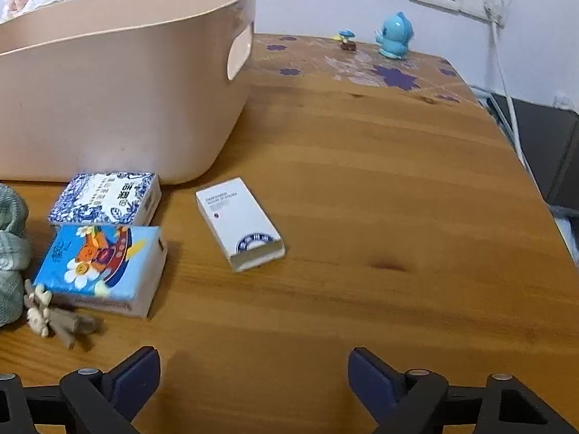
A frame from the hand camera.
Cutting a taut straight cable from the camera to each object, which object, the blue figurine seen at 396,34 or the blue cartoon tissue pack seen at 108,268, gets the longer cable?
Answer: the blue figurine
With focus locked on the blue figurine seen at 396,34, does the blue cartoon tissue pack seen at 108,268 sit in front of the focus or behind the focus?
Answer: in front of the focus
To switch this shot from landscape to portrait, suppose you rotate it a quarter turn to the right, clockwise. Would the blue figurine seen at 396,34 then sit above or below the blue cartoon tissue pack seen at 108,268?
Answer: below
To drag the blue cartoon tissue pack seen at 108,268 away from the blue figurine seen at 396,34, should I pull it rightward in the picture?
Answer: no
